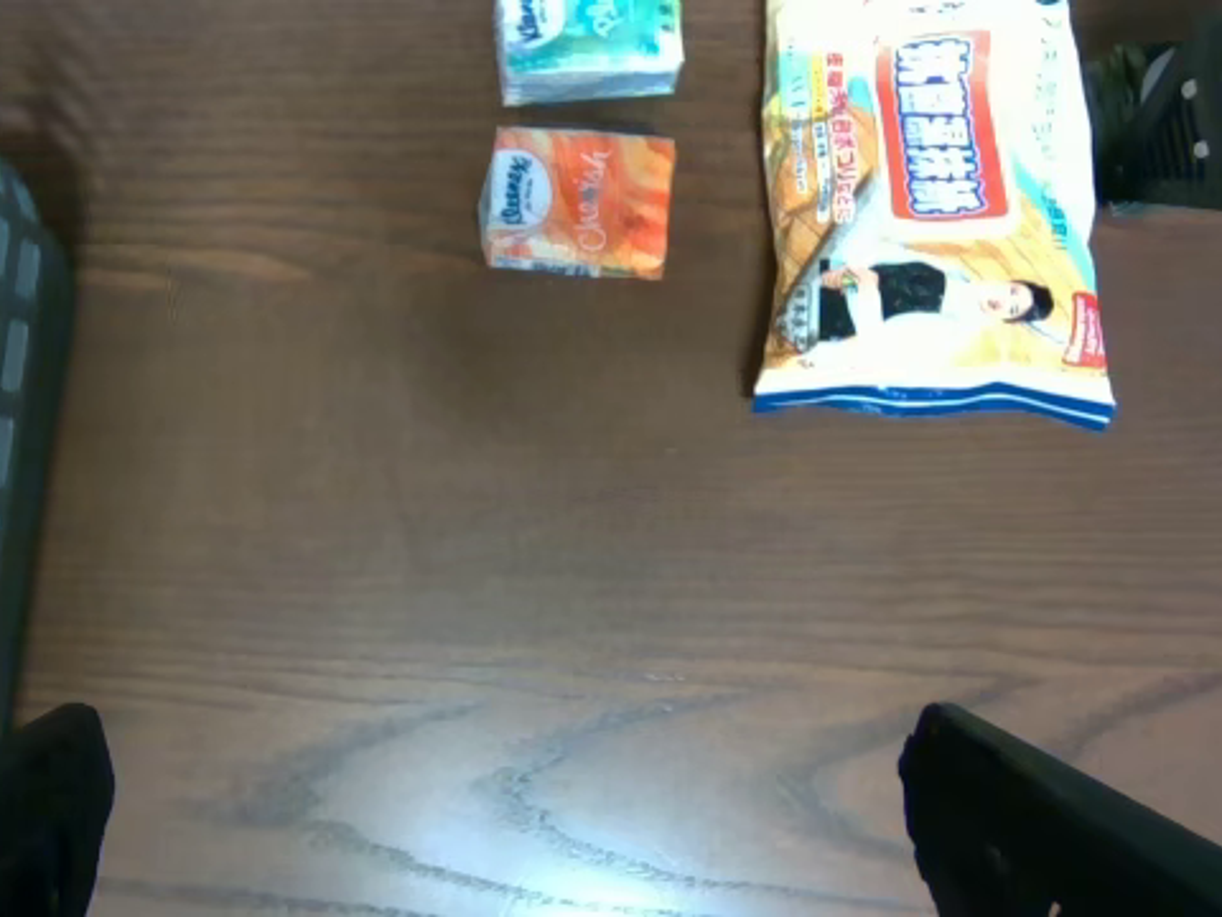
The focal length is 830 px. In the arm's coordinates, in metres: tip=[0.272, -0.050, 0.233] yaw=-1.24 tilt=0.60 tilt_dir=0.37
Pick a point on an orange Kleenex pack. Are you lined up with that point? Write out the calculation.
Orange Kleenex pack: at (579, 182)
Spot straight below the gripper: (511, 628)
Offset right in the picture ≈ 0.025 m
Offset up in the picture ≈ 0.175 m
Picture right, in the arm's axes = (cos(yaw), sin(yaw)) = (cos(-1.24), sin(-1.24)) = (0.325, -0.946)
Picture up, in the arm's axes = (-sin(yaw), cos(yaw)) = (0.946, 0.325)
Move = offset right × picture right + offset up × picture up = 0.025 × (0.325, -0.946) + 0.175 × (0.946, 0.325) = (0.174, 0.033) m
Target = tip + move = (0.272, -0.050) + (0.174, 0.033) = (0.446, -0.017) m
Length of the move = √(0.174² + 0.033²) = 0.177 m
Lined up (within 0.02 m)? 0.177 ≥ 0.02, so no
